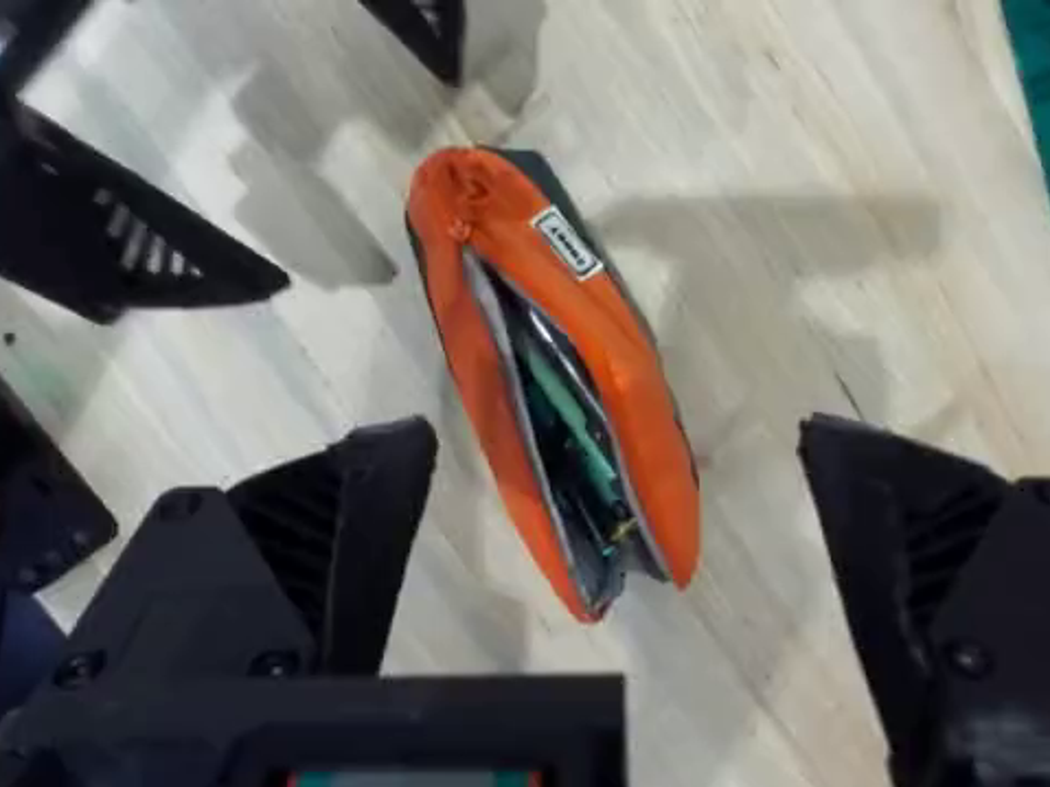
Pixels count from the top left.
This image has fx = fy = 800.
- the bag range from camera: 34.0 cm
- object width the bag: 9.1 cm
